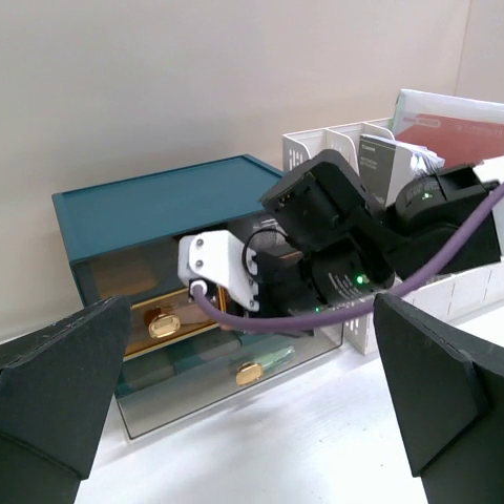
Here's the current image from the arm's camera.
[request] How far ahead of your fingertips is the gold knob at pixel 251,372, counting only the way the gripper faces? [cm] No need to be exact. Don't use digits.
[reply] fourteen centimetres
